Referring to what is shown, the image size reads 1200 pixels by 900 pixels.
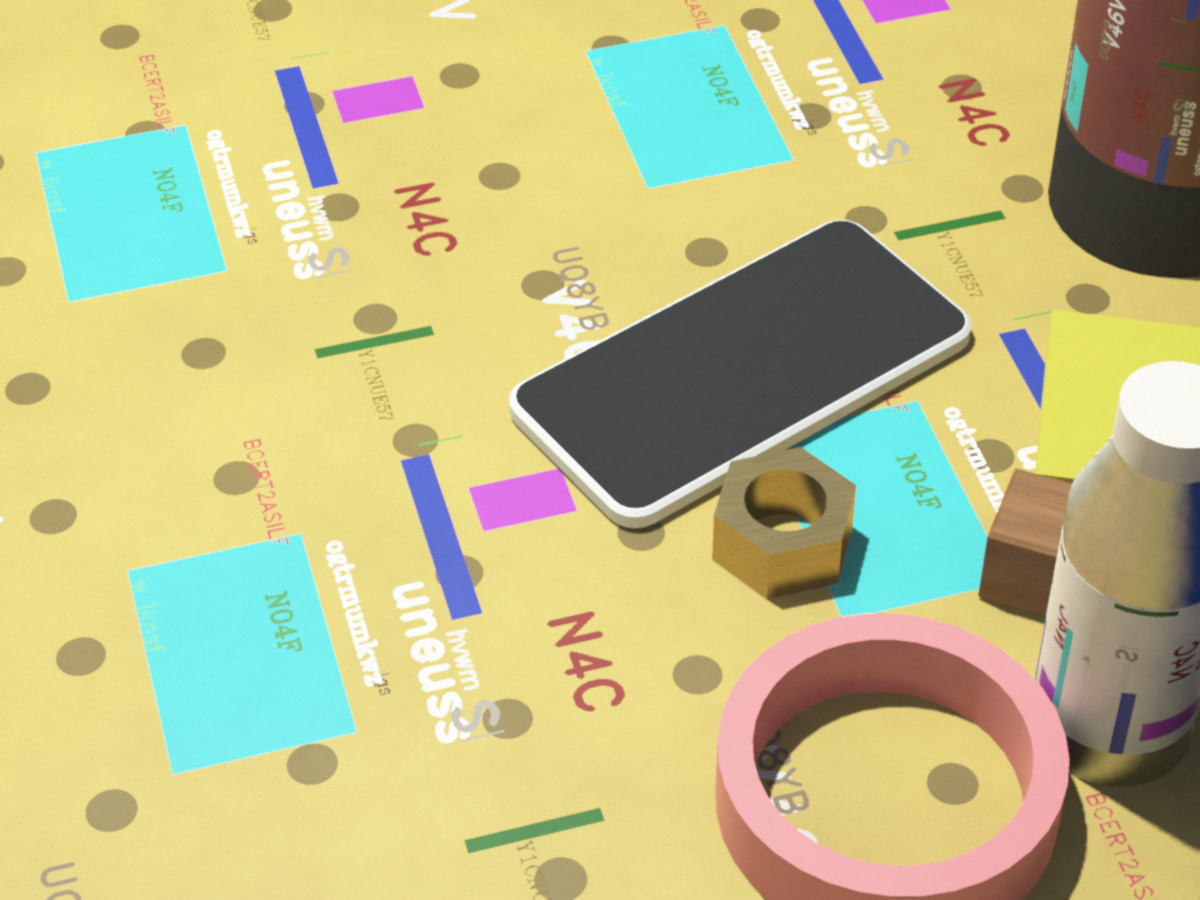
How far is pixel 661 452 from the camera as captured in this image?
0.822 metres

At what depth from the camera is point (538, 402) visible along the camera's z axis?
837mm

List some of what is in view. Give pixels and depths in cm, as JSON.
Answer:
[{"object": "bottle", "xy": [1131, 589], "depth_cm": 68.6}]

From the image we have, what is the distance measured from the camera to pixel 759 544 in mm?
780

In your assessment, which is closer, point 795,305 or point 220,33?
point 795,305

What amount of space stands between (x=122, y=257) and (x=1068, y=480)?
1.055ft

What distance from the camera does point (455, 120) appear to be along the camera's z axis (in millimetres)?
943

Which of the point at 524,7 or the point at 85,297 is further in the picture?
the point at 524,7

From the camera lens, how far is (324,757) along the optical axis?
2.474 feet

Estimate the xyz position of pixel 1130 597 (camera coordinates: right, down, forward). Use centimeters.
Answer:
(13.6, 3.8, 68.8)

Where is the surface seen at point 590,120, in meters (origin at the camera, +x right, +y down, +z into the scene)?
(-0.003, -0.116, 0.943)

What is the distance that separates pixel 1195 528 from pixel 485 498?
0.774 ft

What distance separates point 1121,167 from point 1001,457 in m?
0.107

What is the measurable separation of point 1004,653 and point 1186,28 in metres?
0.206

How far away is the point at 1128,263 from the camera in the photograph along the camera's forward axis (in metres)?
0.886

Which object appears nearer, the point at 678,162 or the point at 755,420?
the point at 755,420

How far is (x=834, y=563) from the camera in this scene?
2.588 feet

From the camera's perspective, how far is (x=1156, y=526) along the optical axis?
67.4cm
